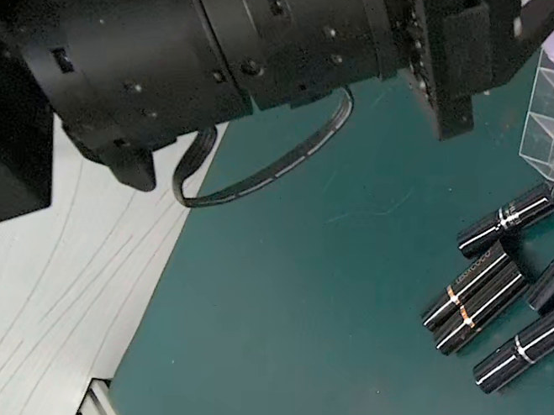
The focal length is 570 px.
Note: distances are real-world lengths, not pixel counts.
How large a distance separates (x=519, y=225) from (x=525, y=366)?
0.091m

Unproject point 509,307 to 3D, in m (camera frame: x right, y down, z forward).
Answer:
(0.150, 0.060, 0.354)

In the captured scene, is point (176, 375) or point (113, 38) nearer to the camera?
point (113, 38)

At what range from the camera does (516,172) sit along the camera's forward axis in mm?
388

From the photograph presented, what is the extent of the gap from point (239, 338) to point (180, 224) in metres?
0.222

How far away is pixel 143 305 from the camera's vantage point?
0.807 metres

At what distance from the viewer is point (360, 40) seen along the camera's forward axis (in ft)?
0.636

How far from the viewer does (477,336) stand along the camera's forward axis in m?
0.368

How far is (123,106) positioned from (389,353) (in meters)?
0.289

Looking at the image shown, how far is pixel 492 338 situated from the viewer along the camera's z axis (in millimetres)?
357

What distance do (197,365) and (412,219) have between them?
292 mm

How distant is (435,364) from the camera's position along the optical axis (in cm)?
38.8

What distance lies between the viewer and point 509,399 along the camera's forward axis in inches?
12.92

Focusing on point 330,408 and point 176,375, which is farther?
point 176,375

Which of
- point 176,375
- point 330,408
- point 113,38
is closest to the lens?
point 113,38

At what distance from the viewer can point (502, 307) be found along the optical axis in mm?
350

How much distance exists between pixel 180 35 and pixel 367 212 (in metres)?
0.333

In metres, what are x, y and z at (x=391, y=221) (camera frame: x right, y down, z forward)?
(0.094, 0.009, 0.479)

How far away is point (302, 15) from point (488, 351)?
25.2cm

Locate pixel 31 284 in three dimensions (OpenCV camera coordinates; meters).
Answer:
(-0.244, 0.084, 0.753)

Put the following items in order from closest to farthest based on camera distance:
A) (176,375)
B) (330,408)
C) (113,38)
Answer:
(113,38) → (330,408) → (176,375)

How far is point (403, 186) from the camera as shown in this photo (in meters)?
0.480
